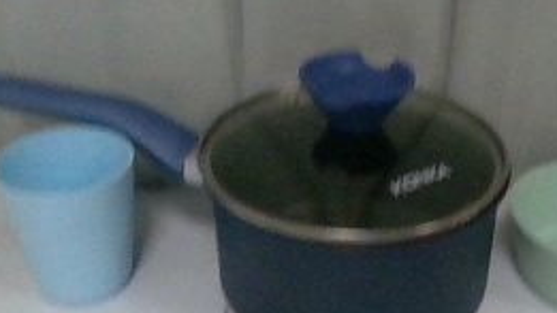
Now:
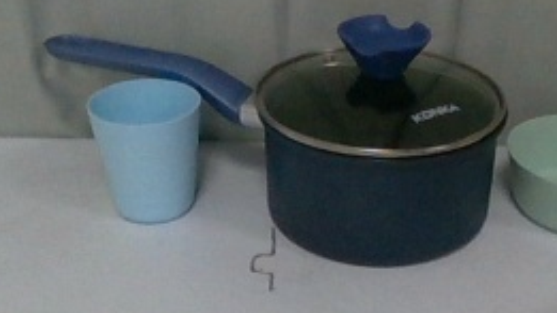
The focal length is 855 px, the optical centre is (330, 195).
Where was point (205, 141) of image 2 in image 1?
[147, 192]
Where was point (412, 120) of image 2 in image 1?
[392, 191]
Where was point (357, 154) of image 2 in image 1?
[323, 239]
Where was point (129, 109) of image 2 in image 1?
[46, 171]
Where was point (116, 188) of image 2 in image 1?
[32, 264]
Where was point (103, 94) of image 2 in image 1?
[17, 151]
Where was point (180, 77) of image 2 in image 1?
[112, 125]
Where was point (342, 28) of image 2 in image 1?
[306, 71]
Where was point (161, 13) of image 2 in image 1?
[89, 45]
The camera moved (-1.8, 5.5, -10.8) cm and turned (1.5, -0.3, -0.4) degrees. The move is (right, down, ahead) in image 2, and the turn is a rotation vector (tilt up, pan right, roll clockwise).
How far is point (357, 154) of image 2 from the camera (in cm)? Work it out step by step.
Match in image 1: (323, 239)
Lens distortion: small
Corrected for the turn = (323, 239) rotated by (-1.5, 0.3, 0.4) degrees = (327, 261)
Shift in y = 261 - 154 = 107 px
Pixels from centre = 261 - 195 = 66 px
Depth = (focal length * move down - pixels from centre * move ahead) / shift = (855 * 5.5 - 66 * (-10.8)) / 107 = (4702.5 - (-712.8)) / 107 = 5415.3 / 107 = 50.6 cm
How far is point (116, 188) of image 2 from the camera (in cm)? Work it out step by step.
Match in image 1: (32, 264)
Lens distortion: small
Corrected for the turn = (32, 264) rotated by (-1.5, 0.3, 0.4) degrees = (36, 284)
Shift in y = 284 - 188 = 96 px
Pixels from centre = 284 - 195 = 89 px
Depth = (focal length * move down - pixels from centre * move ahead) / shift = (855 * 5.5 - 89 * (-10.8)) / 96 = (4702.5 - (-961.2)) / 96 = 5663.7 / 96 = 59.0 cm
